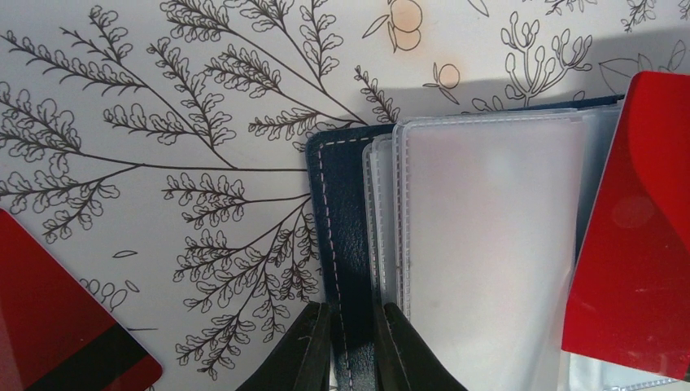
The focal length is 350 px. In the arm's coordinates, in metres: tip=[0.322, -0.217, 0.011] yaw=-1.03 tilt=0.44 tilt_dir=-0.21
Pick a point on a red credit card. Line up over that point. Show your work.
Red credit card: pixel (628, 300)
Spot straight below the gripper: (352, 320)
Error right in the picture ≈ 0.077 m
Error up in the picture ≈ 0.002 m
Picture right, in the arm's axes = (cos(yaw), sin(yaw)) = (cos(-1.03), sin(-1.03)) = (0.515, -0.857)
Picture up, in the arm's axes = (-sin(yaw), cos(yaw)) = (0.857, 0.515)
Move = error right × picture right + error up × picture up = 0.077 × (0.515, -0.857) + 0.002 × (0.857, 0.515) = (0.041, -0.065) m
Goal = tip + move = (0.322, -0.217) + (0.041, -0.065) = (0.363, -0.282) m
Length of the move = √(0.041² + (-0.065)²) = 0.077 m
Lined up already (within 0.02 m)? 0.077 ≥ 0.02, so no
